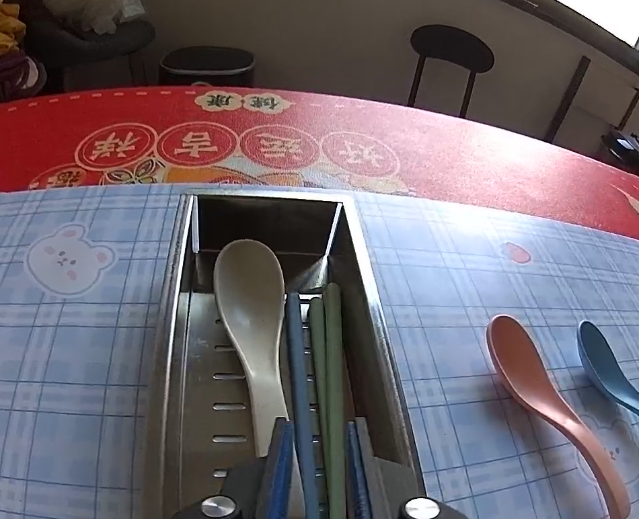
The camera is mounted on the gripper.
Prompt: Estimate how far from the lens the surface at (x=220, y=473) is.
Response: 6.0 in.

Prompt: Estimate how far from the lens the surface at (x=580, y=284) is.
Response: 11.8 in.

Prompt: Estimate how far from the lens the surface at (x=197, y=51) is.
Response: 37.9 in.

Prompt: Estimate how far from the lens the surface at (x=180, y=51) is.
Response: 37.5 in.

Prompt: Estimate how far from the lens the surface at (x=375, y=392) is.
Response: 6.4 in.

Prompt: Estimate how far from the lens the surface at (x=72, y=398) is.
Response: 6.3 in.

